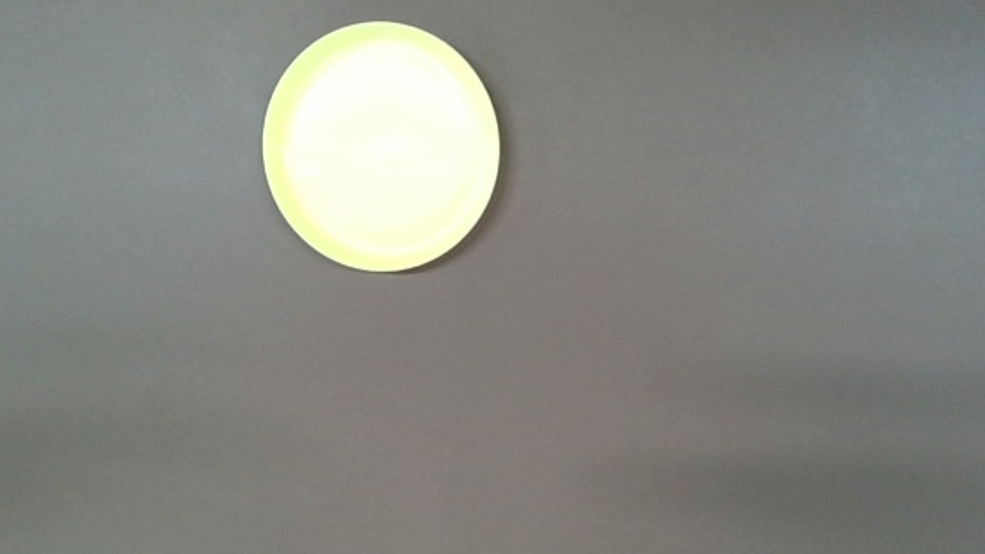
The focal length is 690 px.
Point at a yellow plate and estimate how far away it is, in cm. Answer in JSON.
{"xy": [382, 138], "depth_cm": 53.7}
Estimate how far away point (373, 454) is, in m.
0.59
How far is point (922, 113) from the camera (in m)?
0.49
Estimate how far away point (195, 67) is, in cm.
54.5
